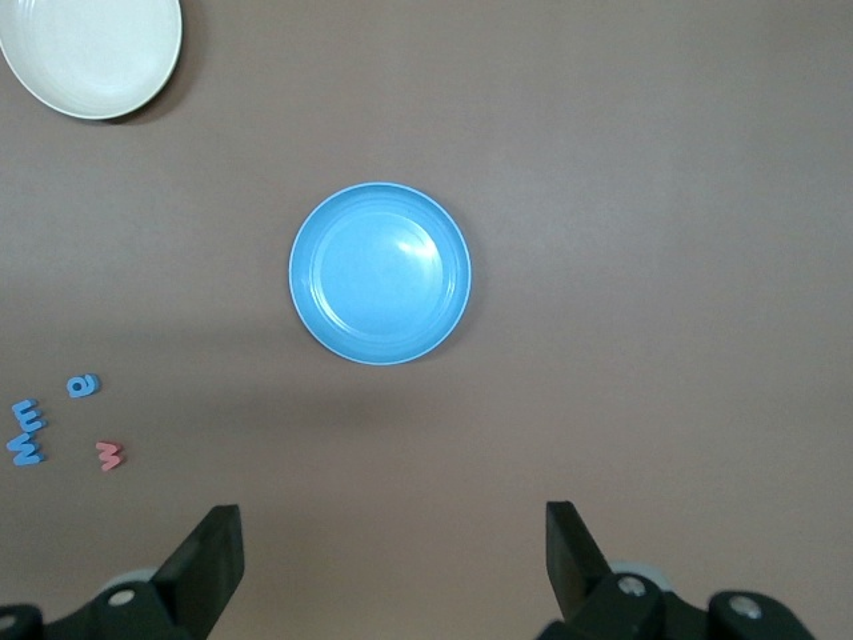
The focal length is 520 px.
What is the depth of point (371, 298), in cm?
58.1
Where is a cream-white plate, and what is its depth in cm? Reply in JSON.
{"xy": [93, 59], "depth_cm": 56.5}
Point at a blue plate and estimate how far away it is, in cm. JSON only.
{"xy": [380, 260], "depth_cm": 57.7}
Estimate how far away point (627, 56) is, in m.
0.551
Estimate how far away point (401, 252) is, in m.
0.576
